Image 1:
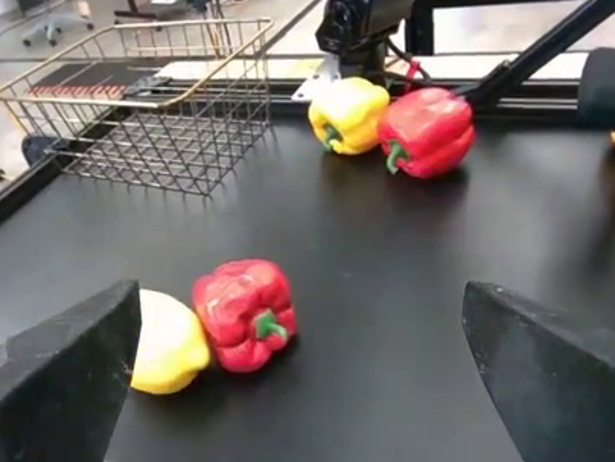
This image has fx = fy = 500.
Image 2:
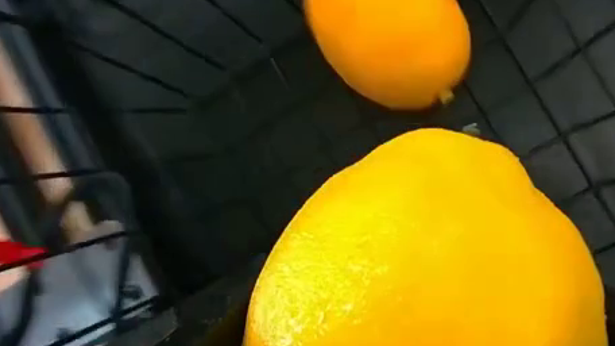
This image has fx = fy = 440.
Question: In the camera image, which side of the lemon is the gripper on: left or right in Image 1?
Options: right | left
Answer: right

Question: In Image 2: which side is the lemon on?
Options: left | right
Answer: right

